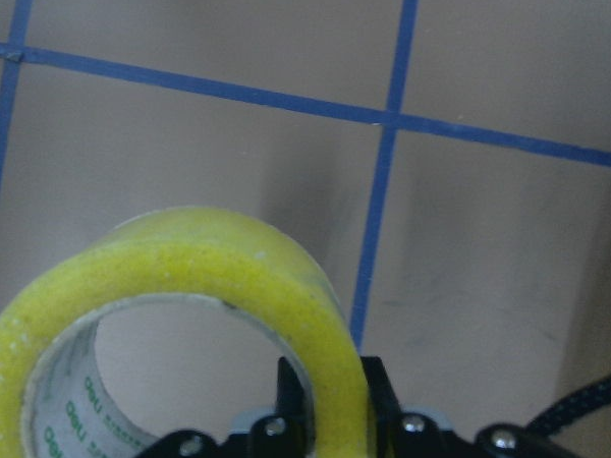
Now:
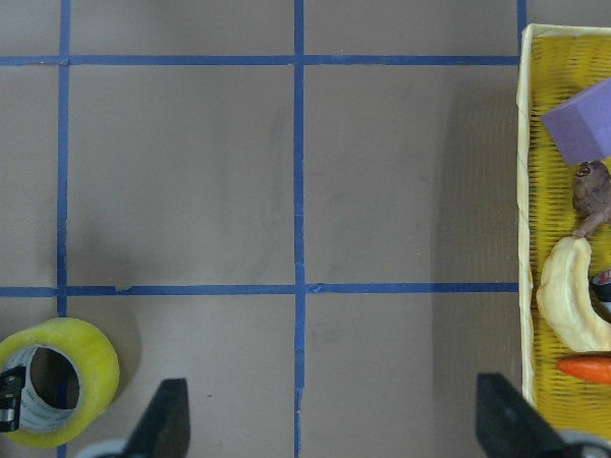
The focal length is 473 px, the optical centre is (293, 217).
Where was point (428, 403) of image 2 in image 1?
out of view
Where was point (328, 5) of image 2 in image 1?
[452, 40]
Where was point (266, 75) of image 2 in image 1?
[336, 135]
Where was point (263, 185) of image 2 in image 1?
hidden
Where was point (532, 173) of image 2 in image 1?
out of view
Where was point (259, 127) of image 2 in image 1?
[311, 216]
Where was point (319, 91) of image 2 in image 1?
[415, 173]
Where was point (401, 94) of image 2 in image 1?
[540, 200]
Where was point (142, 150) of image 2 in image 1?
[117, 220]
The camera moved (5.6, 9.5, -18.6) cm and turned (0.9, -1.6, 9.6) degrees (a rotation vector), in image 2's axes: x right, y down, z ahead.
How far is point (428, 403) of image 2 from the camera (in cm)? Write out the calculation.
Same point in image 1: out of view, so can't triangulate
Estimated depth ≈ 48.7 cm
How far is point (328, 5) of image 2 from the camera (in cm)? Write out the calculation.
Same point in image 1: (452, 40)
Lens distortion: small
With the camera's turn undone = (452, 40) rotated by (-0.9, 1.6, -9.6) degrees = (434, 22)
Disparity in x = 434 − 328 = 106 px
Pixels from centre = 434 − 293 = 141 px
Depth = (focal length × move right − pixels from centre × move ahead) ÷ disparity = (473 × 5.6 − 141 × (-18.6)) ÷ 106 = (2648.8 − (-2622.6)) ÷ 106 = 5271.4 ÷ 106 = 49.7 cm
